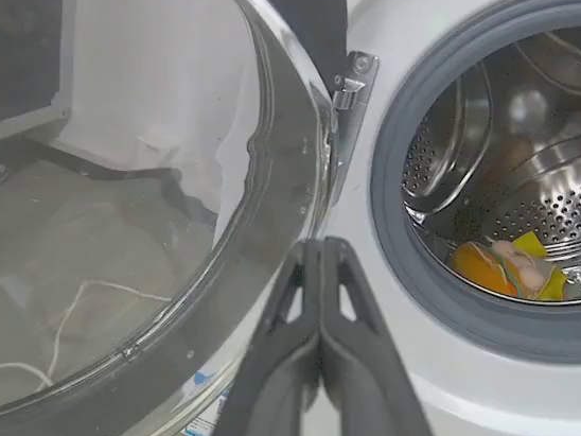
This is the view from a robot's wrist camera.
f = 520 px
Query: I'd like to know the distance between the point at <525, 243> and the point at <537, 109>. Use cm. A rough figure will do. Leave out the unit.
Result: 20
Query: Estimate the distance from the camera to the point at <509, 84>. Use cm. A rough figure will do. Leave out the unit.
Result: 76
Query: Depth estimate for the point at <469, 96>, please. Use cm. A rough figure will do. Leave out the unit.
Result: 78
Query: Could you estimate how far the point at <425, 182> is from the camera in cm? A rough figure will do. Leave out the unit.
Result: 86
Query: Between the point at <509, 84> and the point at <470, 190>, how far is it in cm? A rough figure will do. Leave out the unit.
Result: 18
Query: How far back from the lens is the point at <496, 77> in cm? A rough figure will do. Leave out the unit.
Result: 76
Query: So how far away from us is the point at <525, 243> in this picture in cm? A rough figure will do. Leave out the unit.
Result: 75
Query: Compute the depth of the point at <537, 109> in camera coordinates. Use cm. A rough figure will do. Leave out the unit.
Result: 76
